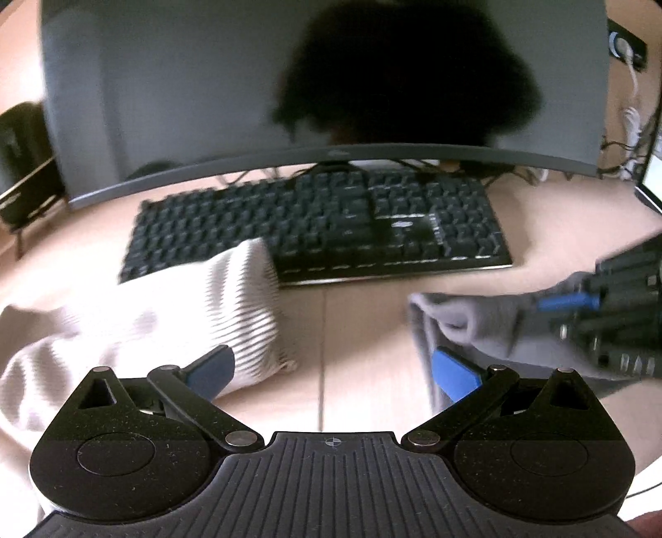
**Measure how far the spot at <426, 362> and the white ribbed garment at pixel <173, 314> are from each other.
A) 7.5 in B) 4.2 in**
A

**Figure out the depth difference between the black keyboard at pixel <372, 223> and the closer white ribbed garment at pixel <173, 314>
A) 4.5 in B) 8.2 in**
A

**Please report the distance between the lens and the dark curved monitor at pixel <207, 103>.
A) 17.8 in B) 10.1 in**
B

**What's nearer the camera in this picture, the spot at <81, 193> or the spot at <426, 362>?
A) the spot at <426, 362> B) the spot at <81, 193>**
A

**Tell me the distance from the viewpoint to the spot at <438, 430>.
A) 1.8 in B) 2.5 in**
B

**Which would the camera see as farther away: the spot at <78, 178> or the spot at <256, 31>?
A) the spot at <256, 31> B) the spot at <78, 178>**
B

